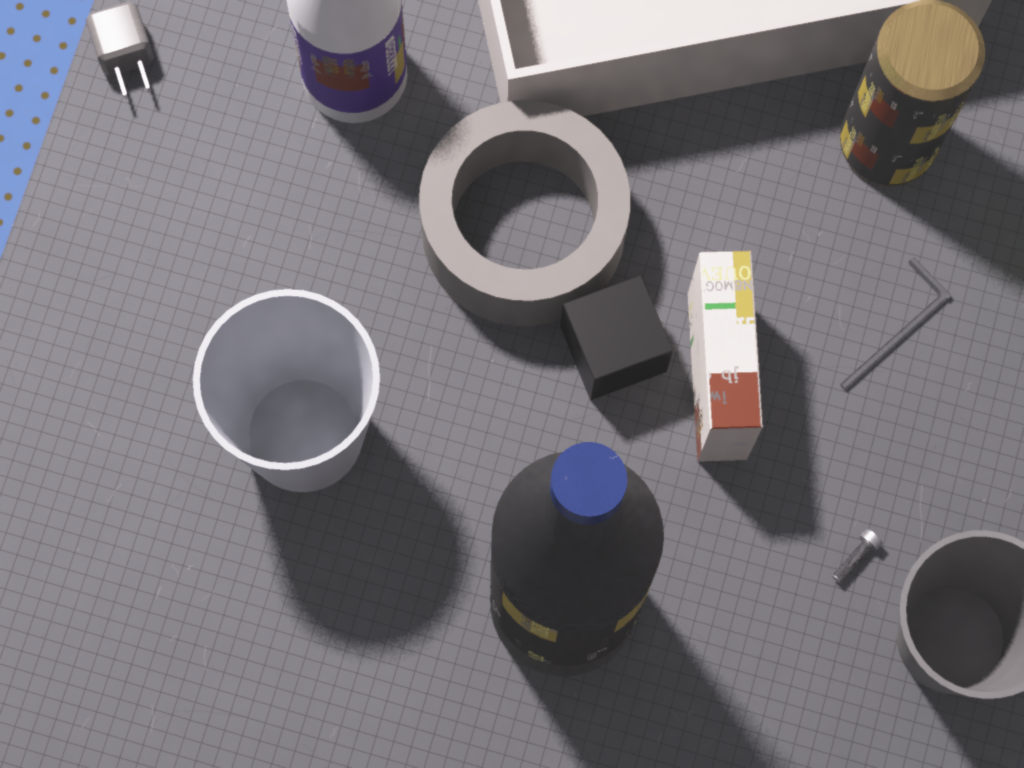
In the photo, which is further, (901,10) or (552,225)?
(552,225)

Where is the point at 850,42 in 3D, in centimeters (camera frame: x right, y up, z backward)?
(18.0, 18.2, -127.5)

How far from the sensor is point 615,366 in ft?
3.999

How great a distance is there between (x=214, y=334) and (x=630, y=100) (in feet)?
0.928

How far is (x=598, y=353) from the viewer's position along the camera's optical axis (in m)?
1.221

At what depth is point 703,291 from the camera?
1.198 meters

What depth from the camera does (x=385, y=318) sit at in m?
1.269

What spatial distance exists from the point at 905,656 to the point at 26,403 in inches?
18.60

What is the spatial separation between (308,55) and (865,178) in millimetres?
306

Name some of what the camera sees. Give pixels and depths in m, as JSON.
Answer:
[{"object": "plug", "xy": [120, 40], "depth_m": 1.277}, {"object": "hex key", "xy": [904, 330], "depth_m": 1.267}]

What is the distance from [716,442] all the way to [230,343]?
249mm

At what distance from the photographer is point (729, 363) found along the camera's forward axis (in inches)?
46.79

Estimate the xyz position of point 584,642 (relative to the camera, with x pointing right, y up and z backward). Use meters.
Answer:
(0.034, -0.120, -1.109)

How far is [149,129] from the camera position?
1294mm

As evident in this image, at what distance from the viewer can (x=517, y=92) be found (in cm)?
124.5

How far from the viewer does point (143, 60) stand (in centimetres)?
129.3

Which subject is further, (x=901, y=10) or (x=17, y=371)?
(x=17, y=371)
